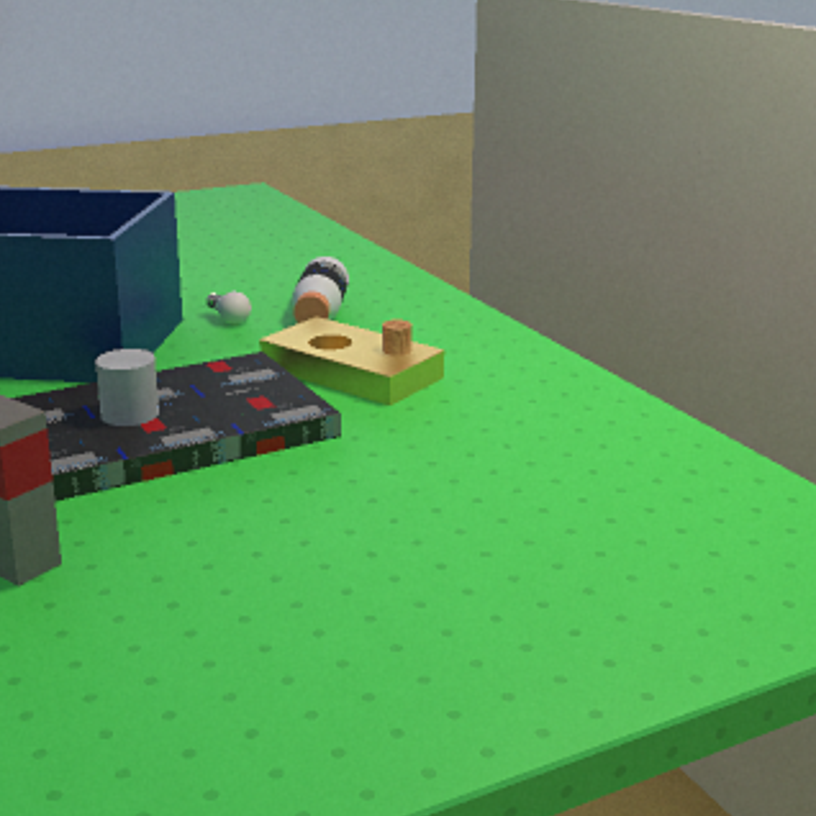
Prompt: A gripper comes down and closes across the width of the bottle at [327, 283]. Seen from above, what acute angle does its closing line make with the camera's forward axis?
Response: about 86°

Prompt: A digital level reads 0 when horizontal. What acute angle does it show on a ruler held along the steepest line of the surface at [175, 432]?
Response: about 0°

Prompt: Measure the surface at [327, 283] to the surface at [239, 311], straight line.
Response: about 8.0 cm

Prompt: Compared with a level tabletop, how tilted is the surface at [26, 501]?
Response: about 90°

